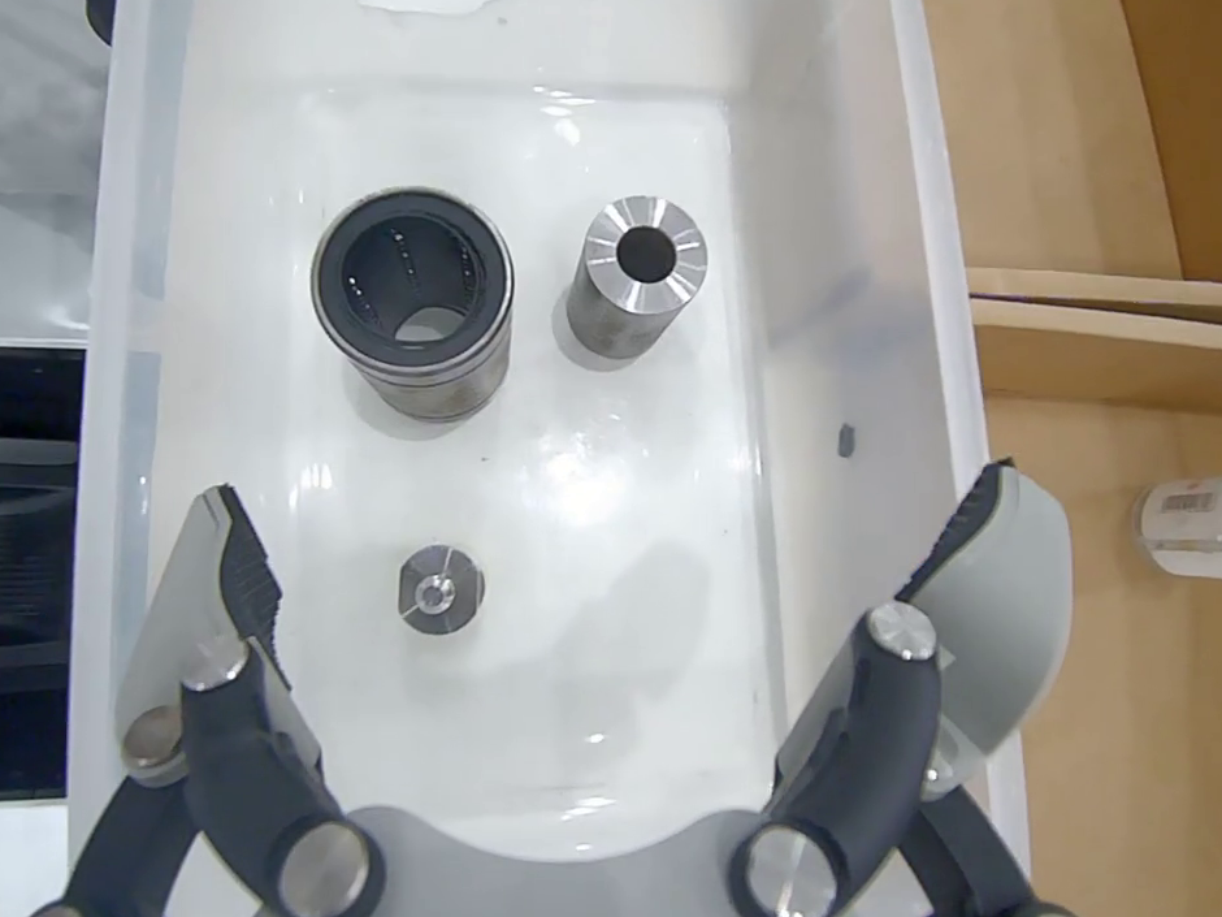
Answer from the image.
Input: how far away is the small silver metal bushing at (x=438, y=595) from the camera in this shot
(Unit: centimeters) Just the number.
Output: 17.2
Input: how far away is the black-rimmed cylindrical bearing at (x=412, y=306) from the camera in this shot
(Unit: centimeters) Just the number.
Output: 22.1
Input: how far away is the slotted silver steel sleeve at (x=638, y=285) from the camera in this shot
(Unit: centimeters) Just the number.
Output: 18.8
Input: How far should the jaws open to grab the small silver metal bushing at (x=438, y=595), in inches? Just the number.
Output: 1.0
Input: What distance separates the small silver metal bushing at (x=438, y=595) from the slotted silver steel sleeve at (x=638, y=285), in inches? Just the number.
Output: 4.2
